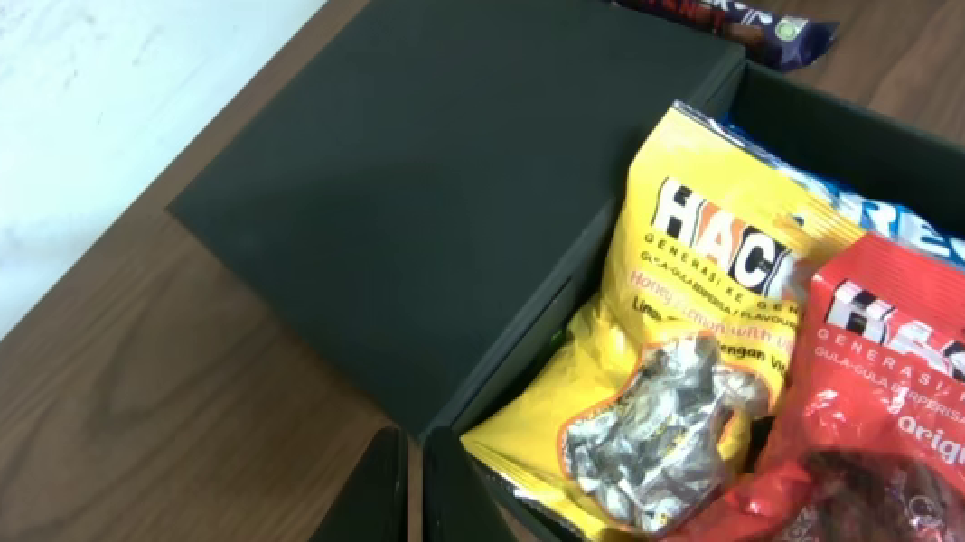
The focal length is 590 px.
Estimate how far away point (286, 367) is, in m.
0.315
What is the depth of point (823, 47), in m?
0.293
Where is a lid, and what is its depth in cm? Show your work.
Pixel: (396, 201)
Edge pixels: (293, 327), (587, 0)
Size in pixels = √((587 − 293)² + (327 − 0)²) = 440 px
Real size ≈ 19.5 cm
Distance = focal length × real size / size in pixels = 590 × 19.5 / 440 = 26.1 cm
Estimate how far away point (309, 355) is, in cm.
31.4
